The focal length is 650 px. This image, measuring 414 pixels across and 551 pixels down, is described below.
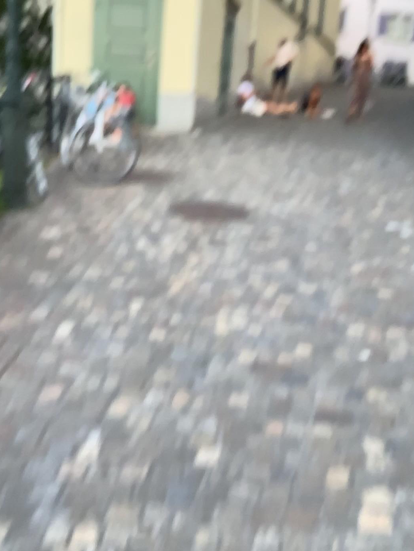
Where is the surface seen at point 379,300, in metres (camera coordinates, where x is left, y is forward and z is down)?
(-1.08, 4.00, 0.16)

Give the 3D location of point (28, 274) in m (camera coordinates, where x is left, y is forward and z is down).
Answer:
(1.11, 4.04, -0.01)

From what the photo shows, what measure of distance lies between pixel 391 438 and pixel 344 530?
61 cm

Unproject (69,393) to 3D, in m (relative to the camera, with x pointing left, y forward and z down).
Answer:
(0.56, 2.67, 0.49)

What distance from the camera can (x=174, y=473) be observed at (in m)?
2.19

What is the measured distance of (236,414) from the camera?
258cm

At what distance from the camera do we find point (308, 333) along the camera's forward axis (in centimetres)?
342

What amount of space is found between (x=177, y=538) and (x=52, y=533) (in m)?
0.36

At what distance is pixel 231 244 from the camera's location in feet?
16.3

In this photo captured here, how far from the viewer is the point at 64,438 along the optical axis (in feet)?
7.72

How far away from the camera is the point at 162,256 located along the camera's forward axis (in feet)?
14.9

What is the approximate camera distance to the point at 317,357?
10.3 ft

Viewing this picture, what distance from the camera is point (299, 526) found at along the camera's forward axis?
196 centimetres

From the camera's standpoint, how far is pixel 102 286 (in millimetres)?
3908

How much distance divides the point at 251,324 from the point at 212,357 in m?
0.49
